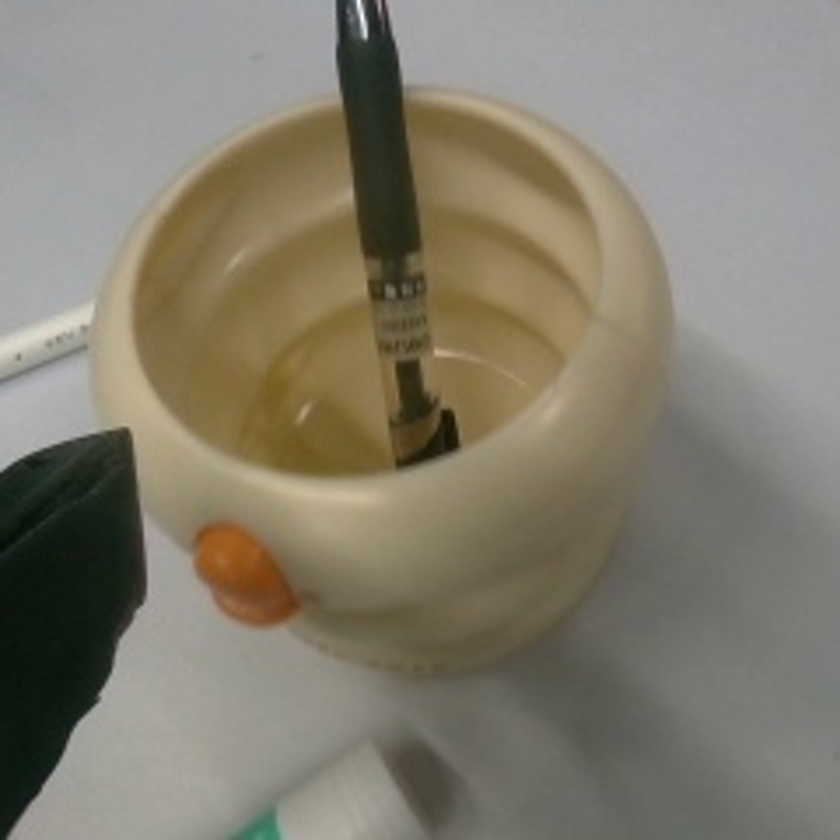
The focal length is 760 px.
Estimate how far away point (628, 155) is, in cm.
25.9
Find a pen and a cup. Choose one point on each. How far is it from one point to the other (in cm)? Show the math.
Pen: pixel (386, 225), depth ≈ 14.0 cm
Cup: pixel (526, 526), depth ≈ 11.2 cm
Gap across the image ≈ 5.6 cm
Depth gap = 14.0 - 11.2 = 2.8 cm
Distance = sqrt(gap across the image^2 + depth gap^2) = sqrt(5.6^2 + 2.8^2) = 6.3 cm
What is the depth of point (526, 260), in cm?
18.0
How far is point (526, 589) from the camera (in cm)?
14.1
